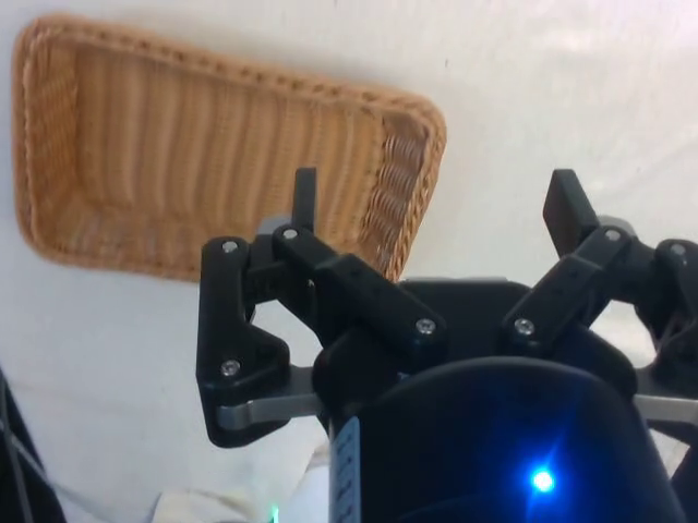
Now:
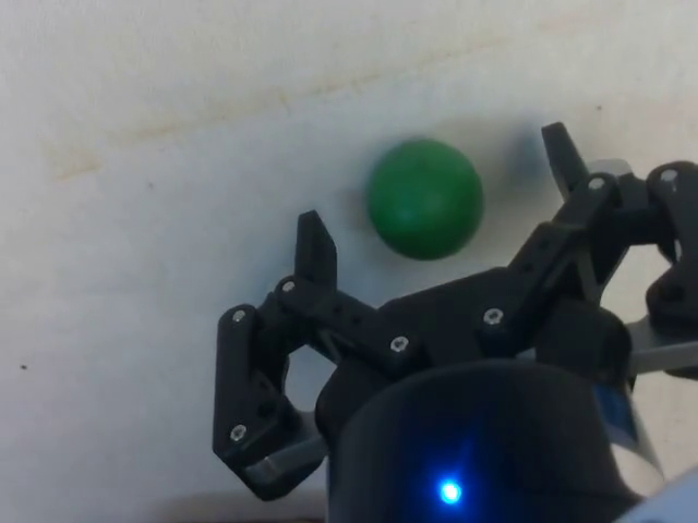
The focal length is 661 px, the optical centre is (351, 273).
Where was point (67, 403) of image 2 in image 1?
out of view
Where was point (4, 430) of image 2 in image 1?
out of view
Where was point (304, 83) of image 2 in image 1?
out of view
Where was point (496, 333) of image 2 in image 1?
moved
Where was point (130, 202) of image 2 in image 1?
out of view
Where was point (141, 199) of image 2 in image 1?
out of view
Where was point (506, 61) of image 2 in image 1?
out of view
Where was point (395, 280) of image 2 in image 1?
out of view
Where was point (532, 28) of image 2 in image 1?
out of view
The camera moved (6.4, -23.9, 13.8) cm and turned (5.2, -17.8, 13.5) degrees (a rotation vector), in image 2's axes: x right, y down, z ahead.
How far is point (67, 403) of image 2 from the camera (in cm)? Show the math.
Same point in image 1: out of view, so can't triangulate
Depth ≈ 32.5 cm
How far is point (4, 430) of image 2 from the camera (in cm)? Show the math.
Same point in image 1: out of view, so can't triangulate
Depth ≈ 33.8 cm
